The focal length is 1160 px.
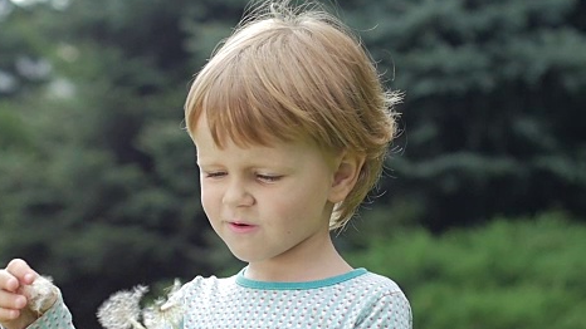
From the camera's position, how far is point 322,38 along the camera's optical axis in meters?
1.89

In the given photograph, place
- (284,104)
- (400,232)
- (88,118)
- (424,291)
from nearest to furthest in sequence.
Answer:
(284,104) → (424,291) → (400,232) → (88,118)

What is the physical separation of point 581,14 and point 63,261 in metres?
3.90

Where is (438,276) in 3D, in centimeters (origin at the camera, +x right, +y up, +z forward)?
(65, -51, 521)

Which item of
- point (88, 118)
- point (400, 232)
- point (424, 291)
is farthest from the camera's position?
point (88, 118)

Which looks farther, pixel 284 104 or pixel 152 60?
pixel 152 60

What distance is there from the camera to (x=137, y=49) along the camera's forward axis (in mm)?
8626

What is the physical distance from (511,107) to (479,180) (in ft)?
1.65

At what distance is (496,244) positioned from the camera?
18.3 ft

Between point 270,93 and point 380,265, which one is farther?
point 380,265

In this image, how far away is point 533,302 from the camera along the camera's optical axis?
4.59 metres

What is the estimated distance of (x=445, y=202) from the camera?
23.2 feet

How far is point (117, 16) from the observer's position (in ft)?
27.8

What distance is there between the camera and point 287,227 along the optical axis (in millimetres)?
1773

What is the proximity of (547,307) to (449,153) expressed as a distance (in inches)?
90.2

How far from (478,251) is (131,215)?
3228mm

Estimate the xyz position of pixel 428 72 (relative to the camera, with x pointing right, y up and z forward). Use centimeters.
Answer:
(78, 54, 673)

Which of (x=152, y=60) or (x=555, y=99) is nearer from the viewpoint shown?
(x=555, y=99)

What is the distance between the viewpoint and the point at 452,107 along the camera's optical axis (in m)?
6.87

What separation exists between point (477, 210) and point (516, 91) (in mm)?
767

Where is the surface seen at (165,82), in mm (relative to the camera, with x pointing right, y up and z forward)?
(-915, 591, 8383)

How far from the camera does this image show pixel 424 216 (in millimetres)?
6913

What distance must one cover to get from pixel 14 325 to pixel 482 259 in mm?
3716
